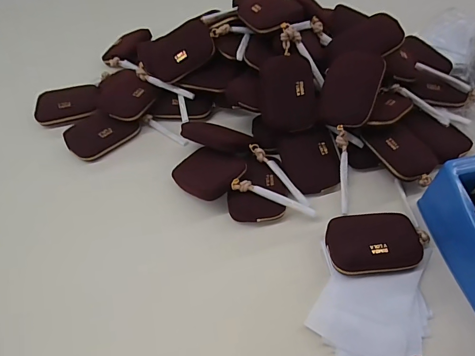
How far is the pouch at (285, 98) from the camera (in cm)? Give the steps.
Edges: (291, 55), (291, 133)
True span ≈ 12.0 cm
Span in the image = 133 − 55 = 78 px
Focal length ≈ 350 px
Depth = focal length × true span ÷ span in the image = 350 × 12.0 ÷ 78 = 53.8 cm
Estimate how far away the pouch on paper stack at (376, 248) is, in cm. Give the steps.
Edges: (325, 246), (429, 237)
True span ≈ 13.4 cm
Span in the image = √((429 − 325)² + (246 − 237)²) = 104 px
Depth = focal length × true span ÷ span in the image = 350 × 13.4 ÷ 104 = 45.1 cm
